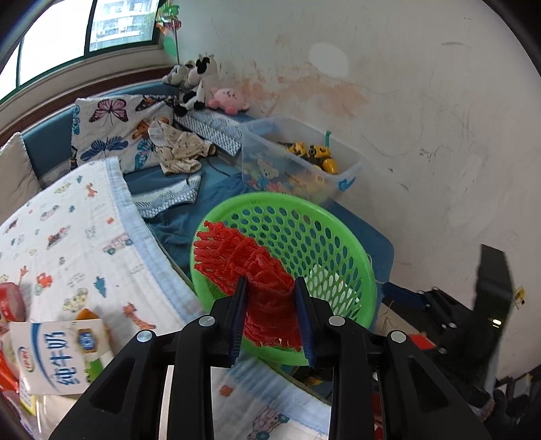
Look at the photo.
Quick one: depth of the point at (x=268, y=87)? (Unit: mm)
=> 852
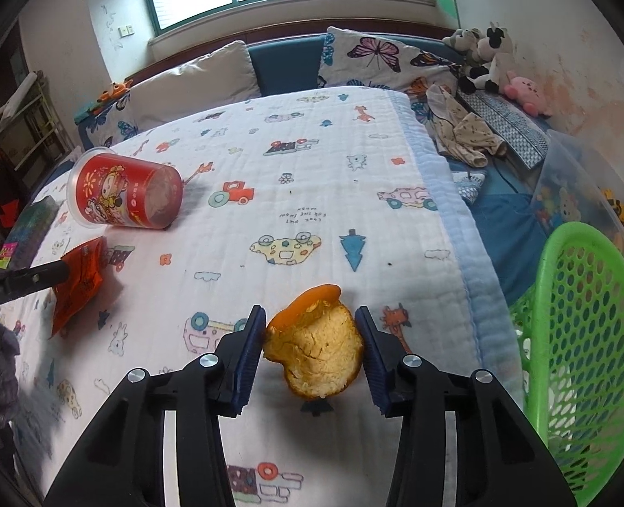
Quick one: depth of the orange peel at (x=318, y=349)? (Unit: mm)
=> 98
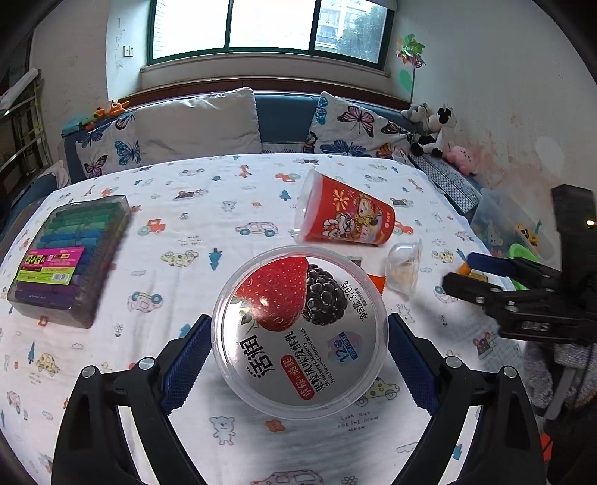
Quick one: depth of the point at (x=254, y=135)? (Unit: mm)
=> 982
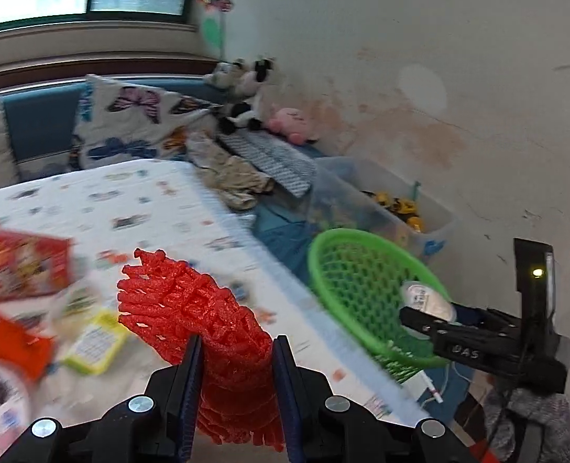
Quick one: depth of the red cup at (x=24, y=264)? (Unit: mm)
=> 236
